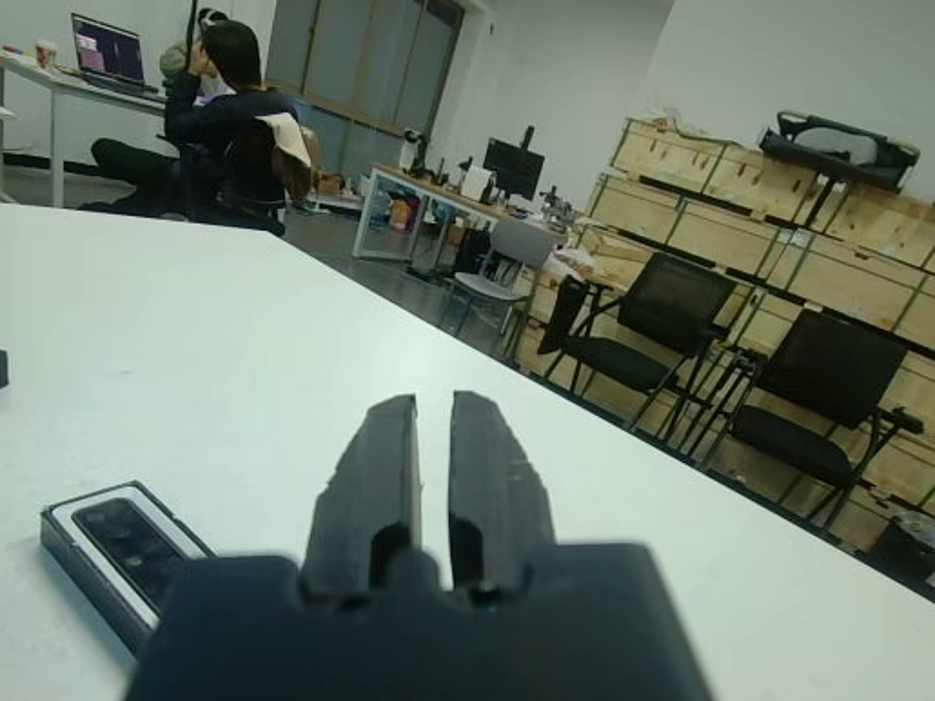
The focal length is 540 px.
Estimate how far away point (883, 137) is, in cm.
191.1
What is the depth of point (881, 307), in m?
2.010
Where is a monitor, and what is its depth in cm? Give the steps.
Pixel: (108, 48)
Edge pixels: (75, 41), (140, 55)
Apparent size = √((140 − 75)² + (55 − 41)²) = 66 px
Actual size ≈ 29.5 cm
Distance = focal length × actual size / apparent size = 540 × 29.5 / 66 = 241.4 cm
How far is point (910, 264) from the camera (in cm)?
199.5
